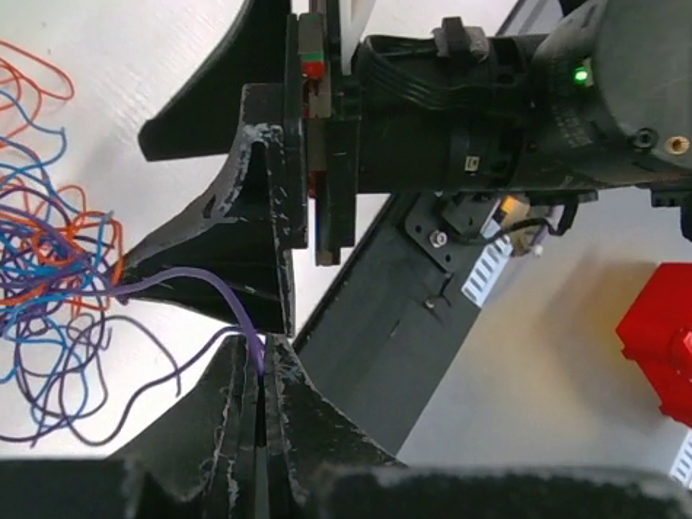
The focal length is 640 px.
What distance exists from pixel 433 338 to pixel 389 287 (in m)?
0.063

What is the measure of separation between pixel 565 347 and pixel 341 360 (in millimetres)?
255

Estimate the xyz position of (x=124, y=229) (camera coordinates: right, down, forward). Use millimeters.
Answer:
(-151, -20, 409)

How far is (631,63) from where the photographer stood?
169 millimetres

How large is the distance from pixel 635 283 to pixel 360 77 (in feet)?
1.870

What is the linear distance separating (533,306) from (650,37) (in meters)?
0.471

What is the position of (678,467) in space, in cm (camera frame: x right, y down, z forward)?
(36.5, 23.1, 73.2)

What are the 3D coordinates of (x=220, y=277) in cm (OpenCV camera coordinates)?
(-4.8, 0.7, 23.2)

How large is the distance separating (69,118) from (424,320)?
32.3cm

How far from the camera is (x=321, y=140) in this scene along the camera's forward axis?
0.683 feet

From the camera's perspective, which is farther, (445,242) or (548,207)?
(548,207)

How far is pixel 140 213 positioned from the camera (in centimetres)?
41.5

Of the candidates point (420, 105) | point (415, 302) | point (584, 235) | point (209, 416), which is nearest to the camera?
point (209, 416)

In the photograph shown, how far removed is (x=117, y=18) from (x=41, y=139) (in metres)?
0.098

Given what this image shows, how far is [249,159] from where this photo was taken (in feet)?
0.599

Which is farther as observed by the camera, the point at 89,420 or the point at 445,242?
the point at 445,242

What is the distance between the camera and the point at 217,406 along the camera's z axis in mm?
93

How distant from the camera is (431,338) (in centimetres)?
54.7

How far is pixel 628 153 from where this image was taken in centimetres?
18.8

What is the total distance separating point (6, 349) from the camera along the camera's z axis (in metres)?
0.371

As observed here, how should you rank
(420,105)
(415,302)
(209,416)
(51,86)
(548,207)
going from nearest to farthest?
(209,416), (420,105), (51,86), (415,302), (548,207)

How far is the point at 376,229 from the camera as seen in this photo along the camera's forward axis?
0.520 metres

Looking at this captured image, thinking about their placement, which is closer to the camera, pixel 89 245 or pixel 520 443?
pixel 89 245
